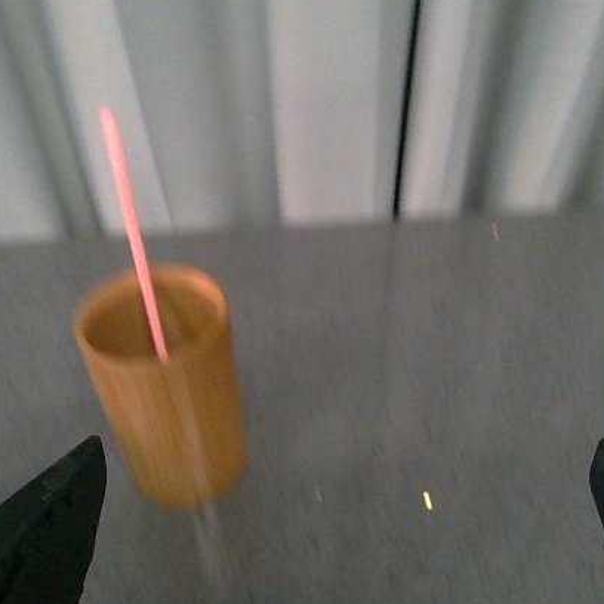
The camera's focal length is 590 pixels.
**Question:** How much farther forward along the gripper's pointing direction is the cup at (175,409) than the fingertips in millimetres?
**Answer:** 163 millimetres

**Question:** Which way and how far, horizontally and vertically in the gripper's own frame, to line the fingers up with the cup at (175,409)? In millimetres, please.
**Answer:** left by 67 millimetres and down by 121 millimetres

